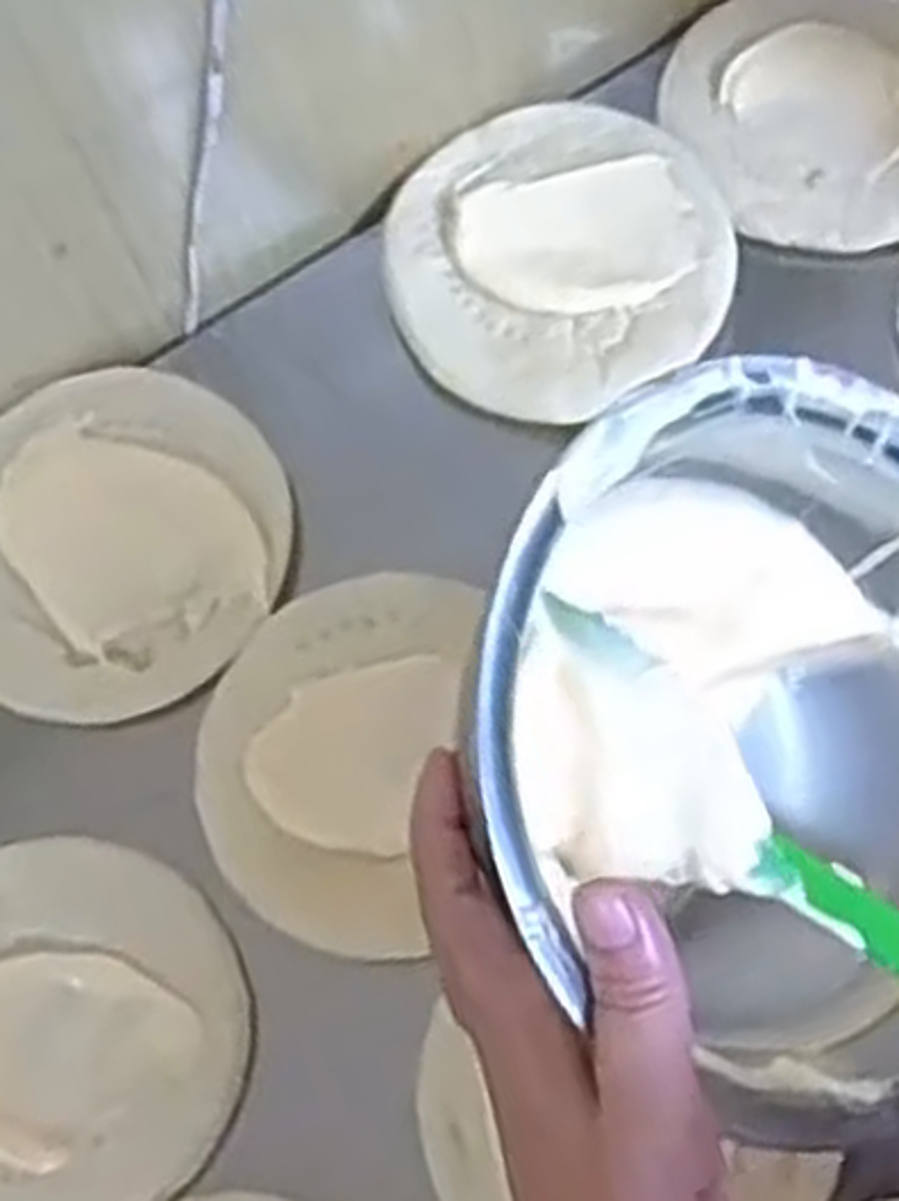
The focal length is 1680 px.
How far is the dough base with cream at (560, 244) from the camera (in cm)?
73.6
